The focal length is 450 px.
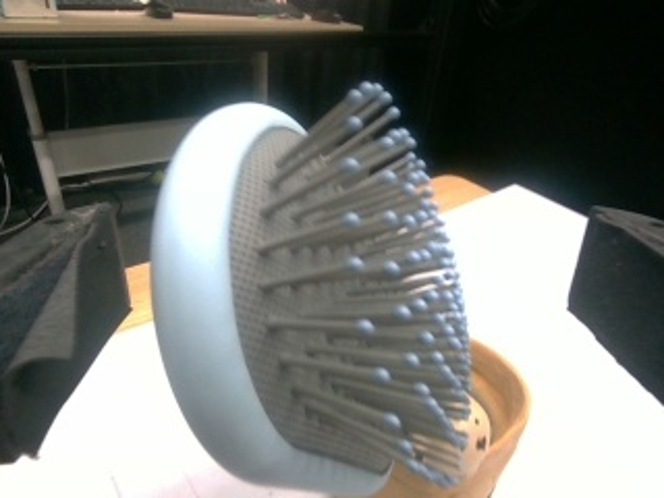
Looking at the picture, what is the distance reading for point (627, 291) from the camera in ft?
0.265

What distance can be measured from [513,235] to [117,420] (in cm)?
39.7

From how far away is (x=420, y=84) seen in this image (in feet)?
4.658

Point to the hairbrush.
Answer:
(301, 312)

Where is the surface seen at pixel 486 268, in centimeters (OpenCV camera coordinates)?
(14.2, 1.8, 41.7)

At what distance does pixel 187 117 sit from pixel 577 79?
125.0cm

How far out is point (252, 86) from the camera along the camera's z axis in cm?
171.8

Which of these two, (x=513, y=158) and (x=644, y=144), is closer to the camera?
(x=644, y=144)

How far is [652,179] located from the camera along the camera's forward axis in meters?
1.064

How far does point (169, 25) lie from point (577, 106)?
103.0cm

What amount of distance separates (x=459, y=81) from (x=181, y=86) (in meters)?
0.946

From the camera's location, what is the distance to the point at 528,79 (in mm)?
1271

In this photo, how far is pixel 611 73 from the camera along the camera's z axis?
108.9 centimetres

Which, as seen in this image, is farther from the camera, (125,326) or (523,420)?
(125,326)

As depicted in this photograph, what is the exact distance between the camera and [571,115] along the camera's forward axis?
1.191 m

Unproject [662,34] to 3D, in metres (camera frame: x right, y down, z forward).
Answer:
(0.721, -0.468, 0.984)

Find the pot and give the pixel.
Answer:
(492, 411)

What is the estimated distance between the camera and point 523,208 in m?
0.527

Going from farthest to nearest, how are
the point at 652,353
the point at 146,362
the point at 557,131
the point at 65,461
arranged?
the point at 557,131, the point at 146,362, the point at 65,461, the point at 652,353
